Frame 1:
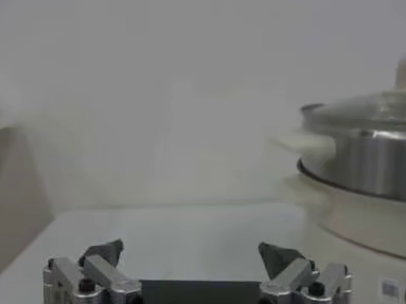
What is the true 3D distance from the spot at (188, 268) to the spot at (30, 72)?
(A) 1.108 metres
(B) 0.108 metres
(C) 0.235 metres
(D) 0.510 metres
D
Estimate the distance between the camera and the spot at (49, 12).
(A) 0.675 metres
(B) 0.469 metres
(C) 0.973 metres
A
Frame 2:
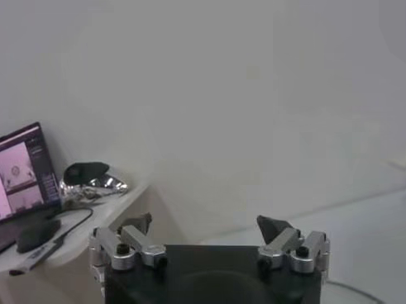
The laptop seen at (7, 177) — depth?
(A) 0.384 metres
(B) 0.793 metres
B
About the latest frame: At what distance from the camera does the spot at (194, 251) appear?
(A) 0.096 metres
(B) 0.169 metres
B
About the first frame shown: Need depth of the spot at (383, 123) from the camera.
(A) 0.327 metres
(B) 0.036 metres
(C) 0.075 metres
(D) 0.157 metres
A
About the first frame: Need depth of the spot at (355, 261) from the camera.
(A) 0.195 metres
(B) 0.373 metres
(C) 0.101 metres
B
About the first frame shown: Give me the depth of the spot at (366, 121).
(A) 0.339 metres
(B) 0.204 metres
A
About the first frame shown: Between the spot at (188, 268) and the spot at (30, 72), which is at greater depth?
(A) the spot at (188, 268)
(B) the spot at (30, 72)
B
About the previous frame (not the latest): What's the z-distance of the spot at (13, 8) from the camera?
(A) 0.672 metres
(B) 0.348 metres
A
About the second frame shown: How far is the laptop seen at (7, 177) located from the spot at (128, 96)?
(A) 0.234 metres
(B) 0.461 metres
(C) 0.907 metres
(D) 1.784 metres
B
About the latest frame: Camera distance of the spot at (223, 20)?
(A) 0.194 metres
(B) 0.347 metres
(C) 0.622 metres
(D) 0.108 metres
C
